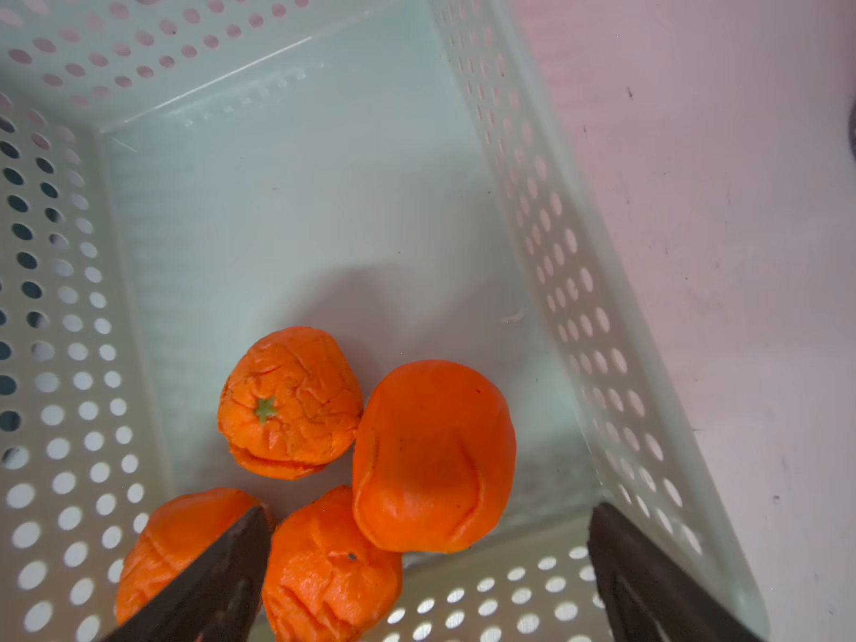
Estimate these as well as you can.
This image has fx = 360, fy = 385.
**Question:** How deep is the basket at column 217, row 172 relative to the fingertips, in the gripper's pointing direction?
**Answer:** 18.0 centimeters

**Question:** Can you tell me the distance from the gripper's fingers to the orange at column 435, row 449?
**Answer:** 3.7 centimeters

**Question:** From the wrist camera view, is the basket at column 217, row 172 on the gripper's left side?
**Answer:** Yes

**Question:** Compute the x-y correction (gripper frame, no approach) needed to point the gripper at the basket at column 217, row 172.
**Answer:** 13.9 centimeters to the left, then 6.4 centimeters up

